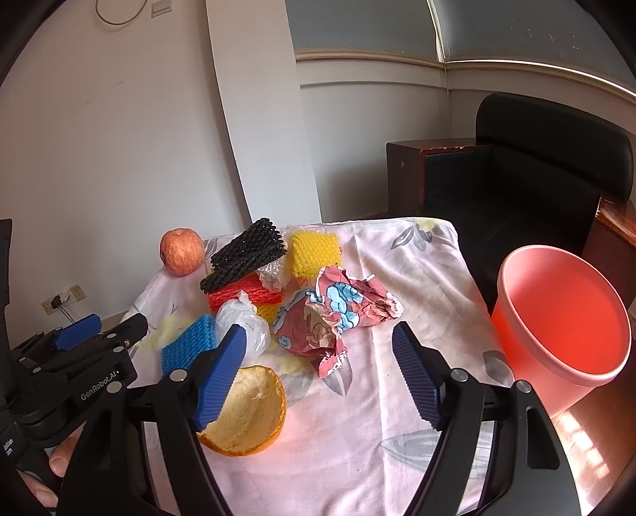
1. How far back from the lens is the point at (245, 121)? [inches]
Estimated at 27.6in.
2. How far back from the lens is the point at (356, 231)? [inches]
Estimated at 15.1in.
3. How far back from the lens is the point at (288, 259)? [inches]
Estimated at 10.9in.
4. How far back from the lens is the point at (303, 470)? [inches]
Estimated at 5.3in.
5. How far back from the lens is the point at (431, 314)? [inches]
Estimated at 9.6in.
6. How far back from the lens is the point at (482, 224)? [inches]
Estimated at 23.7in.
